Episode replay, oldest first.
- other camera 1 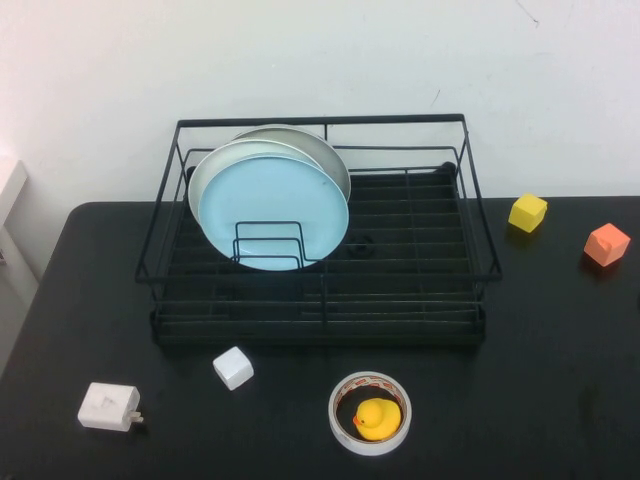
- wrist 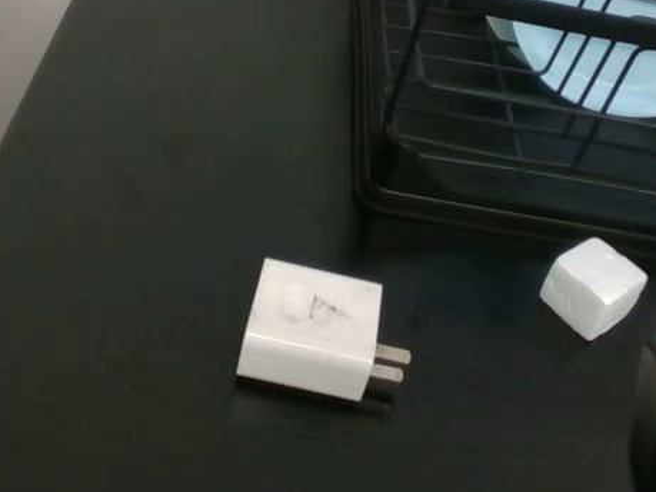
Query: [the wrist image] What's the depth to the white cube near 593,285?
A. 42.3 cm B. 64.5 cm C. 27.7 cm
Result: A
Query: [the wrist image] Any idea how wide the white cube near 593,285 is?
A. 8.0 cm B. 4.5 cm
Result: B
